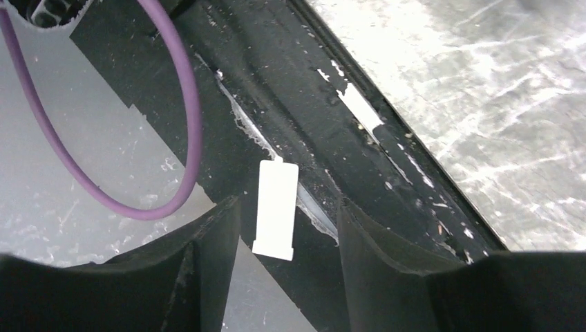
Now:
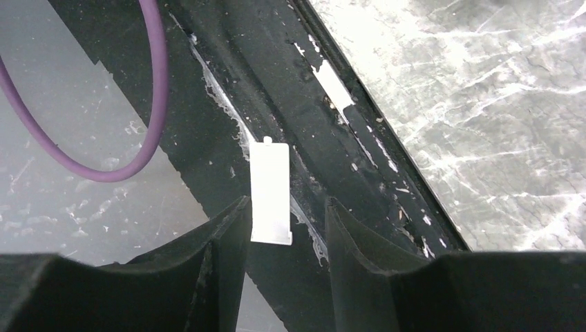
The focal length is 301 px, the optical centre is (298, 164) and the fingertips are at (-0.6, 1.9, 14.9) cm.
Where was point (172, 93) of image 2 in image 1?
[203, 129]
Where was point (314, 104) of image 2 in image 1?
[343, 126]
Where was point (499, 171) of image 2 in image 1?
[540, 179]
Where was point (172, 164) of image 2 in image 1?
[208, 197]
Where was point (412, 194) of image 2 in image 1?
[450, 208]
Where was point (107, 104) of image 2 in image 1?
[142, 143]
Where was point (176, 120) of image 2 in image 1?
[209, 153]
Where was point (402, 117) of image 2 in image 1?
[433, 133]
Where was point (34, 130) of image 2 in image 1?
[76, 173]
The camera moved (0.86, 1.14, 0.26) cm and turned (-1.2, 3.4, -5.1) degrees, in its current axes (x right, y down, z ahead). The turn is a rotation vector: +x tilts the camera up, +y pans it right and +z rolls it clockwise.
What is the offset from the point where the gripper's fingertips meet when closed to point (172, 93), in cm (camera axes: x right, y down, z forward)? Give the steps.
Same point in image 1: (203, 129)
Lens distortion: small
With the camera's turn undone = (203, 129) rotated by (1.2, -3.4, 5.1) degrees = (187, 112)
Parallax in y = 112 − 93 = 19 px
Pixels from centre = 112 − 164 = -52 px
Depth = (focal length × move down − pixels from centre × move ahead) ÷ parallax = (301 × 1.14 − (-52) × 0.26) ÷ 19 = (343.14 − (-13.52)) ÷ 19 = 356.66 ÷ 19 = 18.8 cm
Right of the camera = (x − centre x) × depth ÷ focal length = (172 − 298) × 18.8 ÷ 301 = -7.9 cm
Down from the camera = (y − centre y) × depth ÷ focal length = (93 − 164) × 18.8 ÷ 301 = -4.4 cm
Offset = (right, down, depth) − fingertips = (-7.9, -4.4, 18.8) − (-0.6, 1.9, 14.9) = (-7.3, -6.3, 3.9) cm
If I closed now, would that point be between the fingertips? no
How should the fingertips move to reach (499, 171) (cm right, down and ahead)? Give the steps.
Same point in image 1: (540, 179)
Lens distortion: small
With the camera's turn undone = (540, 179) rotated by (1.2, -3.4, 5.1) degrees = (510, 192)
Parallax in y = 192 − 171 = 21 px
Pixels from centre = 192 − 164 = 28 px
Depth = (focal length × move down − pixels from centre × move ahead) ÷ parallax = (301 × 1.14 − 28 × 0.26) ÷ 21 = (343.14 − 7.28) ÷ 21 = 335.86 ÷ 21 = 16.0 cm
Right of the camera = (x − centre x) × depth ÷ focal length = (499 − 298) × 16.0 ÷ 301 = 10.7 cm
Down from the camera = (y − centre y) × depth ÷ focal length = (171 − 164) × 16.0 ÷ 301 = 0.4 cm
Offset = (right, down, depth) − fingertips = (10.7, 0.4, 16.0) − (-0.6, 1.9, 14.9) = (11.3, -1.5, 1.1) cm
If I closed now, would that point be between the fingertips? no
